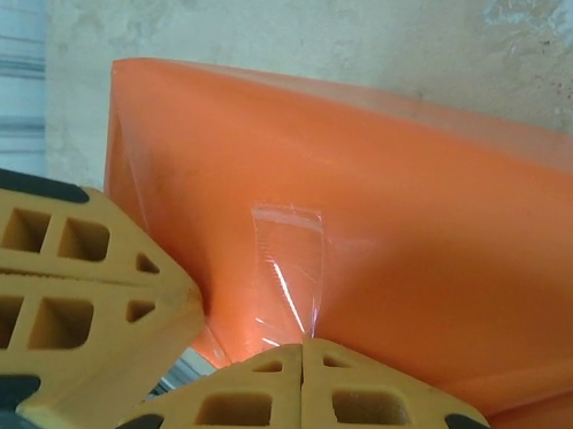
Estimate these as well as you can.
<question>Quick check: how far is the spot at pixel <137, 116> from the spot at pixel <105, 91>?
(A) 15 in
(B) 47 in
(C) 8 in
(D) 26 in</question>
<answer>A</answer>
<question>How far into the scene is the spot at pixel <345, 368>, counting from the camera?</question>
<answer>3 in.</answer>
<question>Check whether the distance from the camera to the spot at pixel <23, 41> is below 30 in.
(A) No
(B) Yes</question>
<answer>B</answer>
